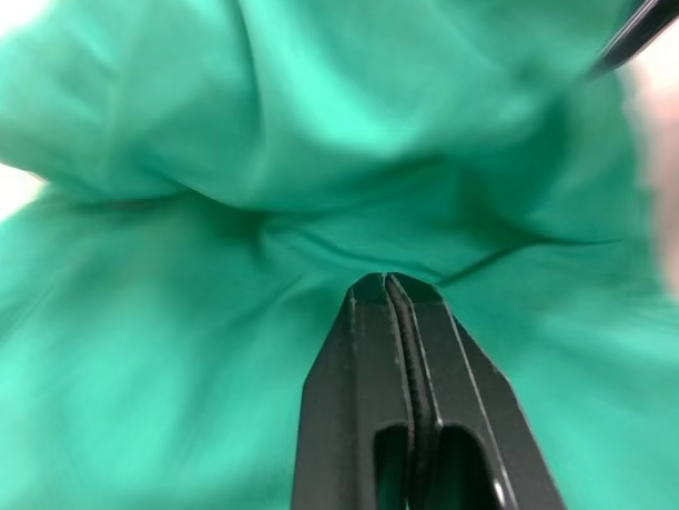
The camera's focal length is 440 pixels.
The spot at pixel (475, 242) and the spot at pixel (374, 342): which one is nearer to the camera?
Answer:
The spot at pixel (374, 342)
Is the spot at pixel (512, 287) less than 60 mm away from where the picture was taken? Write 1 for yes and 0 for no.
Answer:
0
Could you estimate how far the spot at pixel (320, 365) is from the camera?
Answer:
65 mm
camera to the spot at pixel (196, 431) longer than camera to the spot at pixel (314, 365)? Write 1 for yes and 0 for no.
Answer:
1
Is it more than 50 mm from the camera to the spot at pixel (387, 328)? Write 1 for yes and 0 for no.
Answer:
1
